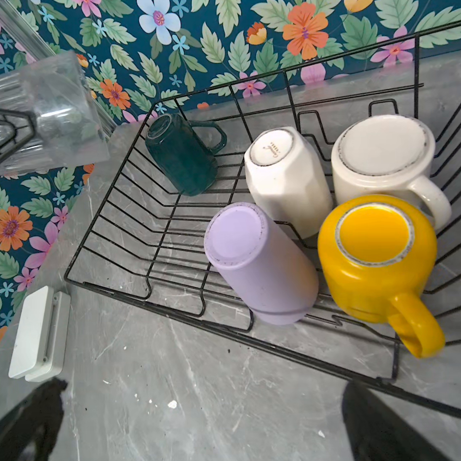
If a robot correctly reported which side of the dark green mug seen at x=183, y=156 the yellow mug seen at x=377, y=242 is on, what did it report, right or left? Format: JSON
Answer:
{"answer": "right"}
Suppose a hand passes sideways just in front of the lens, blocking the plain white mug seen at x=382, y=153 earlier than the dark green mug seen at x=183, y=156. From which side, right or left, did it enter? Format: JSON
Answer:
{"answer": "right"}
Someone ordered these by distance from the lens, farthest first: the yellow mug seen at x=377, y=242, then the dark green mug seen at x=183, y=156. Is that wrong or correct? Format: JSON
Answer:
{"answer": "wrong"}
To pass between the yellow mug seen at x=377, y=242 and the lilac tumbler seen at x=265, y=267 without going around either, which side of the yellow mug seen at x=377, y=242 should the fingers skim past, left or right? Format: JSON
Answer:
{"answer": "left"}
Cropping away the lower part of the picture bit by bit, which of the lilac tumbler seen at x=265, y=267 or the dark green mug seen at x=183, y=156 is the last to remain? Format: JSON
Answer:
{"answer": "the dark green mug"}
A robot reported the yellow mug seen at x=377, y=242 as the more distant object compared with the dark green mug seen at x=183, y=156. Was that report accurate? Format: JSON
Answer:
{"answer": "no"}
